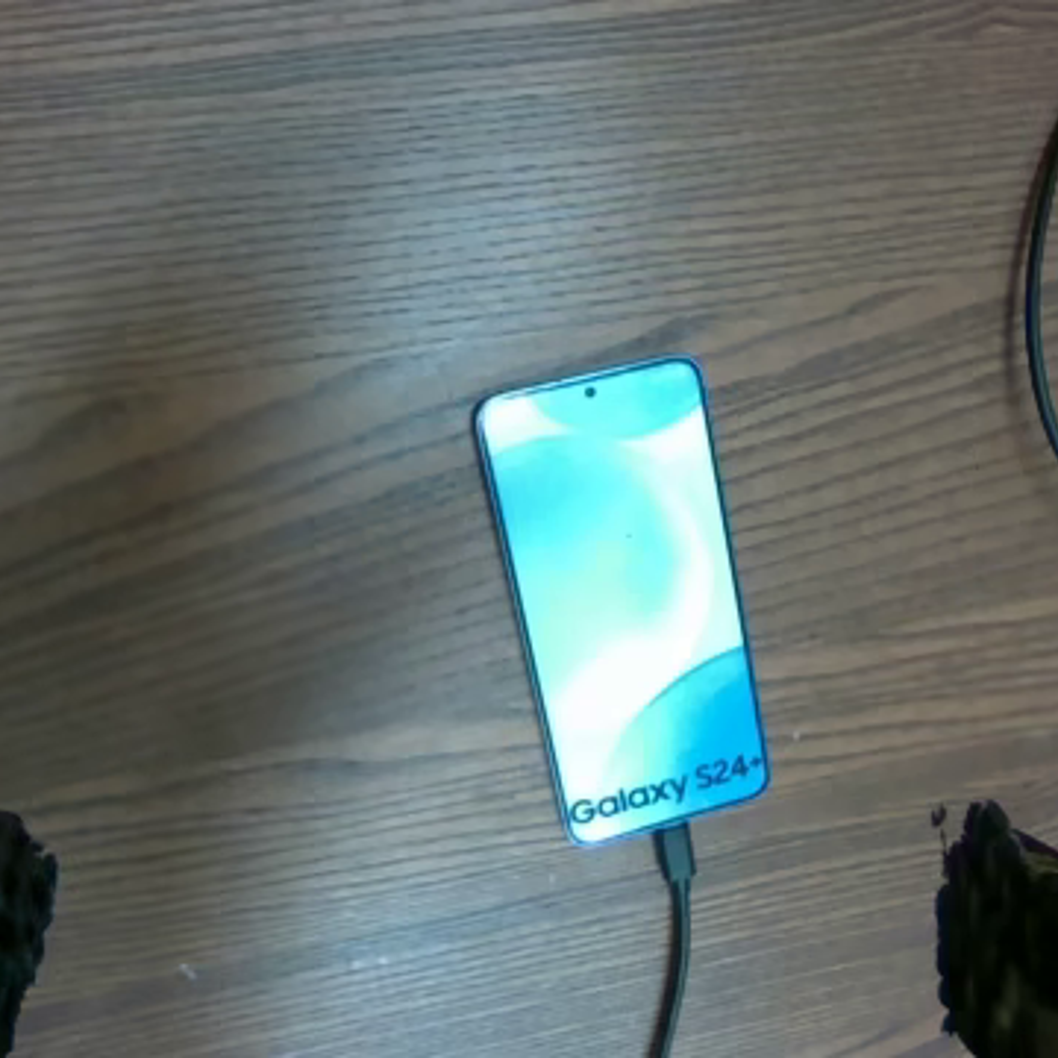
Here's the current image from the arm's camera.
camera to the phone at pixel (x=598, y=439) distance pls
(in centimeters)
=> It's about 30.6 cm away.
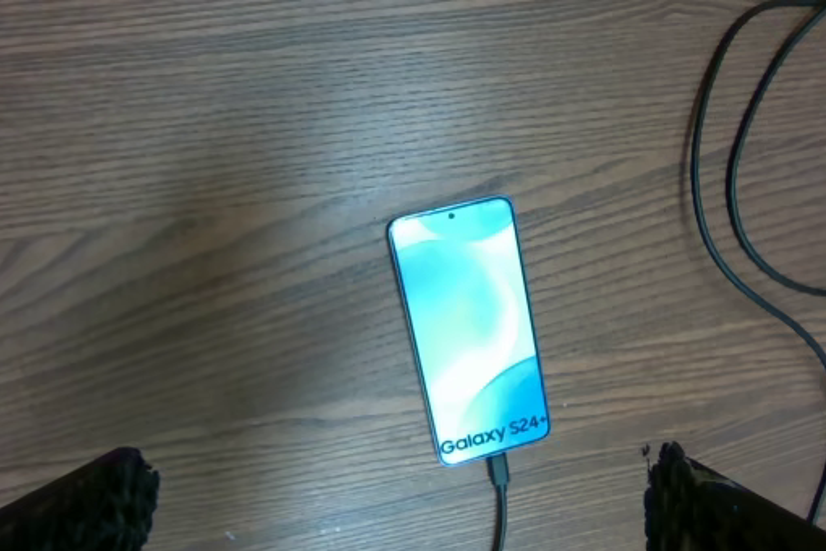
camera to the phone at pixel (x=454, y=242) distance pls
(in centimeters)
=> It's about 30.6 cm away.
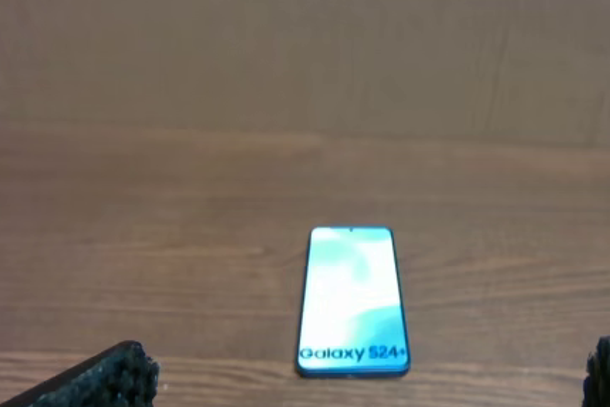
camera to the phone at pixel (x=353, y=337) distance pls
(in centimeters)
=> It's about 31.4 cm away.
